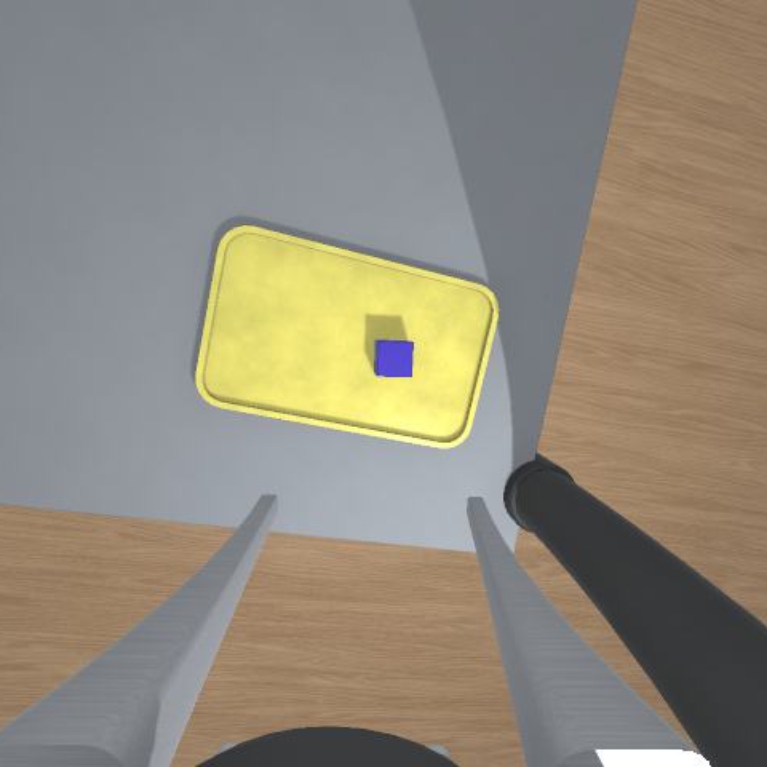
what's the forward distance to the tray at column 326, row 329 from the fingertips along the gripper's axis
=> 12.3 in
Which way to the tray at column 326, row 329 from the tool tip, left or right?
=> left
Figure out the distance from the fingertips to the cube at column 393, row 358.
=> 11.1 in
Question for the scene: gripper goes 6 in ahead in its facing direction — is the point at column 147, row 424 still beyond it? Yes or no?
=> yes
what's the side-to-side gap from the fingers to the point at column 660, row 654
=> right 6.6 in
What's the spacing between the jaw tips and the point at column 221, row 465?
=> 14.0 in
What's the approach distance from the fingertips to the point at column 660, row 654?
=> 1.6 in
